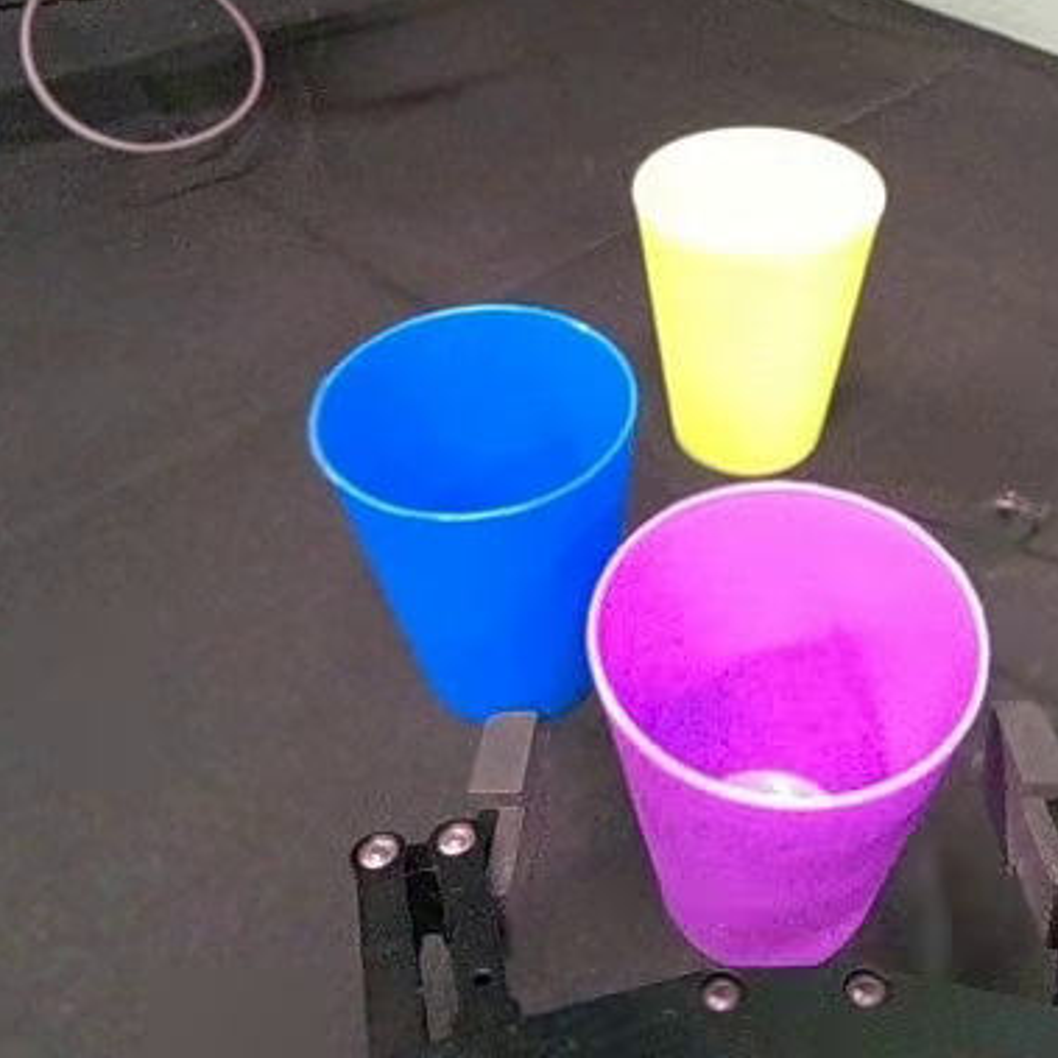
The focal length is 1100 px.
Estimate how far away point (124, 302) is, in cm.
37.7
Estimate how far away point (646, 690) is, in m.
0.20
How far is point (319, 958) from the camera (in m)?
0.21
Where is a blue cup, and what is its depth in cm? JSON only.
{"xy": [470, 431], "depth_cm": 25.5}
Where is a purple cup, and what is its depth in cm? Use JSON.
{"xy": [785, 640], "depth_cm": 21.7}
